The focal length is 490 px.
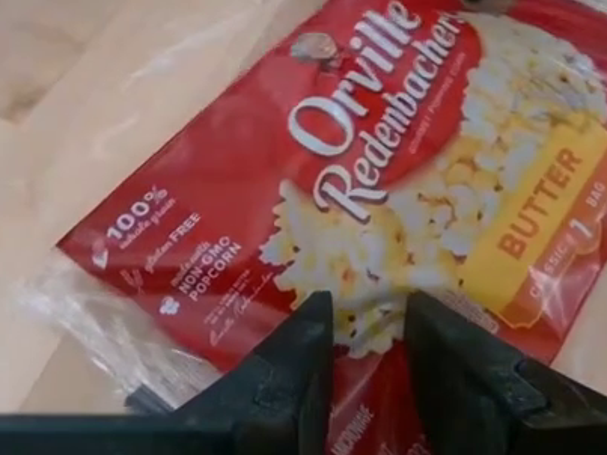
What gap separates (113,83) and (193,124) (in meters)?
0.038

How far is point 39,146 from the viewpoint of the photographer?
0.137 m

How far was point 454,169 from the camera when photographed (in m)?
0.121

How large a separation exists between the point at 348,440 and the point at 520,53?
0.372 feet

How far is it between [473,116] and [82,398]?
0.117 meters

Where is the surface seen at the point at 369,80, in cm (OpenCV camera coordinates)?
(1.7, -3.8, 12.8)

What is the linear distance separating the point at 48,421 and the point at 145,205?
84 millimetres

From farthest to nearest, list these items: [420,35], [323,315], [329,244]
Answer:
[420,35], [329,244], [323,315]

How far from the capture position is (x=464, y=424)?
0.230 feet

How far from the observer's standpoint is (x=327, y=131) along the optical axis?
0.122 meters

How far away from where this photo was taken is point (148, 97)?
14.4cm

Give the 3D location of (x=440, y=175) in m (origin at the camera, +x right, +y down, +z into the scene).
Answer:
(0.034, -0.013, 0.121)

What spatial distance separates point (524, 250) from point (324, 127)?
0.058 m

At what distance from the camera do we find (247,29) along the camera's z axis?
0.155 meters

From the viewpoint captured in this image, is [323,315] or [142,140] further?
[142,140]

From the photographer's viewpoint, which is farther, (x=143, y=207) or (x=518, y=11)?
(x=518, y=11)

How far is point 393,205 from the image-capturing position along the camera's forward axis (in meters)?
0.117

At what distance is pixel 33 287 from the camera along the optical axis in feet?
0.398

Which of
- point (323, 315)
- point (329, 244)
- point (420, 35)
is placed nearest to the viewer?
point (323, 315)

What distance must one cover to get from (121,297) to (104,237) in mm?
15

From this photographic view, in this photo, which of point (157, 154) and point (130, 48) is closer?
point (157, 154)

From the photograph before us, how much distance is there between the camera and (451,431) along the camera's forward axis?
0.250 feet

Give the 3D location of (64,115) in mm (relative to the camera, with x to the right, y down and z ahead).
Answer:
(-68, -32, 142)
